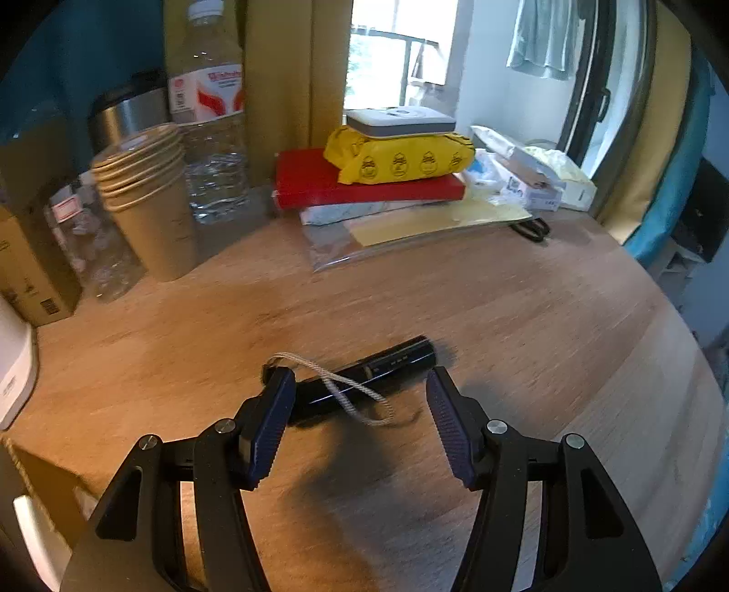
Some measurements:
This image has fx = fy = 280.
What's the range from the camera to the black cylindrical flashlight seen at (365, 380) in cm? Reply in plain English.
Answer:
From where the picture was taken, the black cylindrical flashlight seen at (365, 380) is about 13.6 cm away.
what depth is the wooden table seen at (524, 319) at
[cm] Reply in plain English.
Answer:
The depth at the wooden table seen at (524, 319) is 18.5 cm.
Give the depth of the yellow pack seen at (396, 160) relative to the camera. [cm] Reply in plain English.
Answer:
The photo places the yellow pack seen at (396, 160) at a depth of 21.7 cm.
Which is the closer of the two, the spot at pixel (207, 347) or the spot at pixel (379, 87)? Reply in plain English.
Answer:
In the depth comparison of the spot at pixel (207, 347) and the spot at pixel (379, 87), the closer one is the spot at pixel (207, 347).
Distance of the spot at pixel (364, 187) from camera < 9 cm?
Answer:
No
